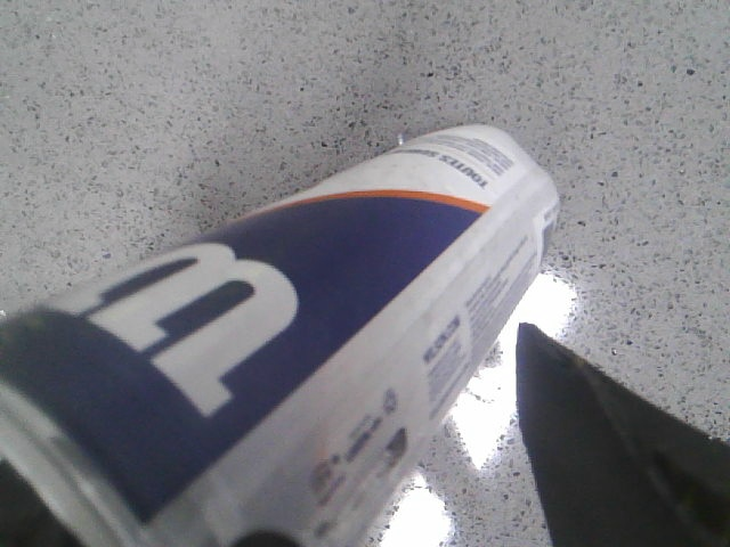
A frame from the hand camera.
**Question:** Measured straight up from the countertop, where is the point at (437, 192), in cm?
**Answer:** It's 11.7 centimeters up.

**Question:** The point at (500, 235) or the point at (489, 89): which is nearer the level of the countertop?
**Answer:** The point at (489, 89) is lower.

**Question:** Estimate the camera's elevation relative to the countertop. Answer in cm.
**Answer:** The camera is at 26.6 centimeters.

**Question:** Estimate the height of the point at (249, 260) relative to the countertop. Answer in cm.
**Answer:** It's 17.7 centimeters up.

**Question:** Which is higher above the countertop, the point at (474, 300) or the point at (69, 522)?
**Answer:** The point at (69, 522) is higher.

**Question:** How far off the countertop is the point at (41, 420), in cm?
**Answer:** It's 20.9 centimeters up.

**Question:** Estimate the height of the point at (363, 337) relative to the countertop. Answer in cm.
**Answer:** It's 17.2 centimeters up.

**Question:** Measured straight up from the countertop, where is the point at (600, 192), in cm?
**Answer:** Its height is 0.0 centimeters.

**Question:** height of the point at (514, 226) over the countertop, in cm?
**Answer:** Its height is 9.5 centimeters.

